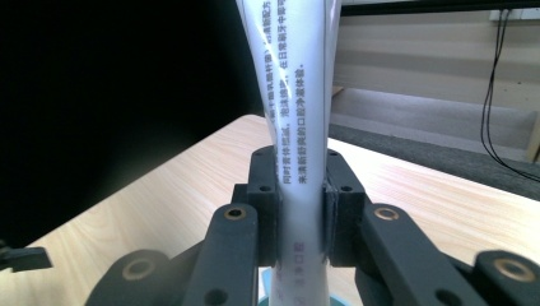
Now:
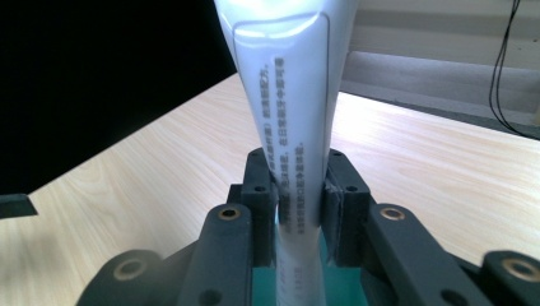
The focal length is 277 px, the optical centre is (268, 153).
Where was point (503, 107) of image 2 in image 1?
[495, 143]
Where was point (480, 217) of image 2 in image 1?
hidden
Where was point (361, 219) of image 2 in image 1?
on the gripper
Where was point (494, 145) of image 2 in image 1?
[482, 200]
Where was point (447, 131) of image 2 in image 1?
[439, 184]
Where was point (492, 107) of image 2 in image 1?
[484, 143]
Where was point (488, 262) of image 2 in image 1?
on the gripper
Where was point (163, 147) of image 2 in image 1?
[170, 192]
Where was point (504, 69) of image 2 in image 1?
[493, 108]
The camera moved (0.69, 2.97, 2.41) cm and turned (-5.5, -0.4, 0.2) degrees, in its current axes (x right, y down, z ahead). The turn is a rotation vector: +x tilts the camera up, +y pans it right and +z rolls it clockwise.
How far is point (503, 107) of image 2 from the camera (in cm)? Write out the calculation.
Same point in image 1: (495, 143)
Lens distortion: small
Without the rotation = (495, 143) rotated by (5.5, 0.4, -0.2) degrees = (500, 115)
Shift in y = 115 - 107 = 8 px, too small to triangulate
Estimated depth: about 113.7 cm
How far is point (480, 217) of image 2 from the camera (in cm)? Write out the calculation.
Same point in image 1: hidden, so can't triangulate
Estimated depth: about 23.2 cm
